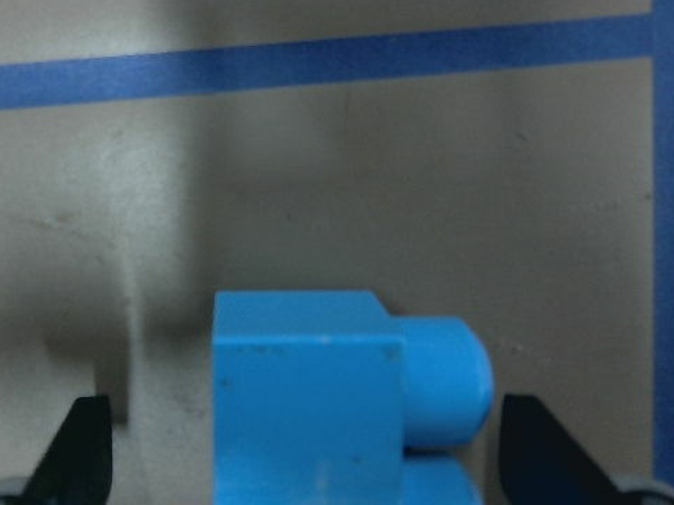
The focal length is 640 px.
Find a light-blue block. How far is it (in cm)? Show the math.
Pixel: (332, 383)
Endpoints: (215, 398), (492, 398)
Apparent size = 492 - 215 = 277 px
Physical size ≈ 5.7 cm
Depth = focal length × physical size / apparent size = 640 × 5.7 / 277 = 13.2 cm
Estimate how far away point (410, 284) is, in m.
0.154
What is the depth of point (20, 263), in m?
0.150
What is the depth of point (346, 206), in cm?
15.2
